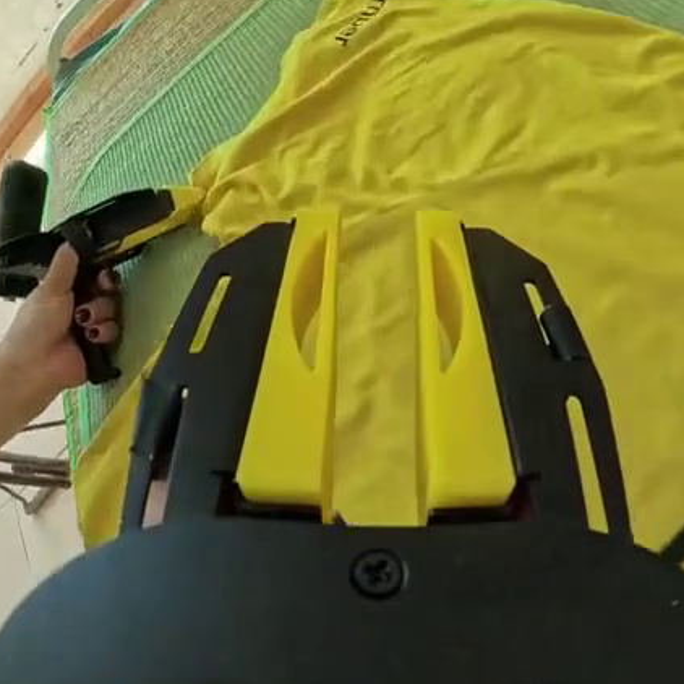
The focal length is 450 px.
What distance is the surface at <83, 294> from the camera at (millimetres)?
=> 320 mm or so.
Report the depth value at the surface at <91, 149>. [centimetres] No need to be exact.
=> Its depth is about 46 cm.
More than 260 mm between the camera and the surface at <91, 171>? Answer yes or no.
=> Yes.
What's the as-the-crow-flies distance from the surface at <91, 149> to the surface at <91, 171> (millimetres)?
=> ~44 mm
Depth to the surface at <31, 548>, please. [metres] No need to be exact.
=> About 1.15 m.
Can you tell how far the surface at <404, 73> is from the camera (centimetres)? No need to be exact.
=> Close to 27 cm.
